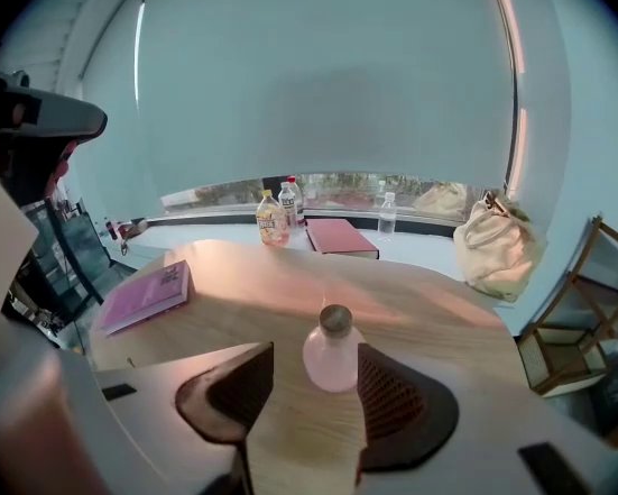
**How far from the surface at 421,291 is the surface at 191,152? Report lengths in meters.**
1.016 meters.

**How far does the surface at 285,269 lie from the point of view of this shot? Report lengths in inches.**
15.3 inches.

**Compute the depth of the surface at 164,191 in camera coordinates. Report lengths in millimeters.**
841 millimeters.

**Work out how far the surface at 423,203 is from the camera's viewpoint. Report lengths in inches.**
29.9 inches.

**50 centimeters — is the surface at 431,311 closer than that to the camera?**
Yep.

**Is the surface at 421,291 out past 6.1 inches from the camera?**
Yep.

